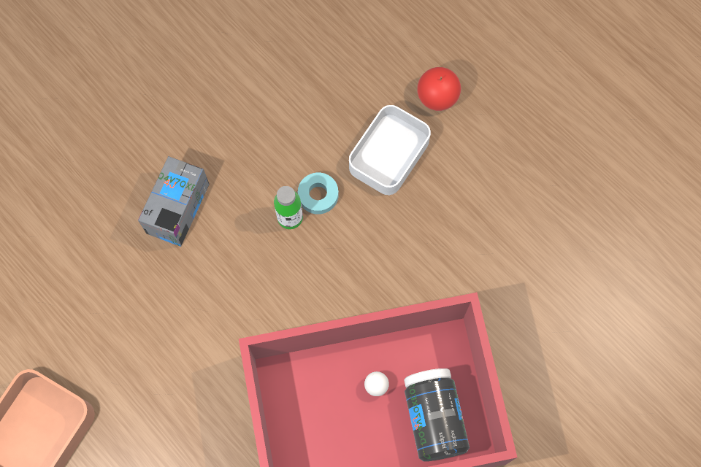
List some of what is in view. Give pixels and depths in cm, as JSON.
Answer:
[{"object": "ball", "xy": [376, 384], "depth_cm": 163.5}]

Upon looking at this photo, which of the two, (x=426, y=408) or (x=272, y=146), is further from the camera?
(x=272, y=146)

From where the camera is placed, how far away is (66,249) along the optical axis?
175.1 cm

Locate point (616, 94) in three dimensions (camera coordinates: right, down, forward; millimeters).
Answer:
(480, -251, 1836)

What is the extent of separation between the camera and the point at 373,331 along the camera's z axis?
1666 millimetres

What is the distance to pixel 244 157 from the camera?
70.93 inches

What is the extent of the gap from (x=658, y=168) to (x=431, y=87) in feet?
1.392

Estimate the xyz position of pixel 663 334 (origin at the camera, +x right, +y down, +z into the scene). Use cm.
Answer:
(52.3, 16.9, 170.1)

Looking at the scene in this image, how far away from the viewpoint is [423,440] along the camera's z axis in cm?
157.9

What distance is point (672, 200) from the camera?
5.820 ft

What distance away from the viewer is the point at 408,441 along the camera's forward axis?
1.646 m

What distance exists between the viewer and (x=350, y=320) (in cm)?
158.8

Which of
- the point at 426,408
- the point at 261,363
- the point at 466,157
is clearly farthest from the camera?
the point at 466,157

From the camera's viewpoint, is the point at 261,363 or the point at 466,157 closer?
the point at 261,363

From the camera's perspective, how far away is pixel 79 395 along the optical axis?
167.4 cm

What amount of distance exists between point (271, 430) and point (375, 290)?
0.955 ft

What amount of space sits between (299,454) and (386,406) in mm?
161

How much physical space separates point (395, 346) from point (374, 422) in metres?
0.129
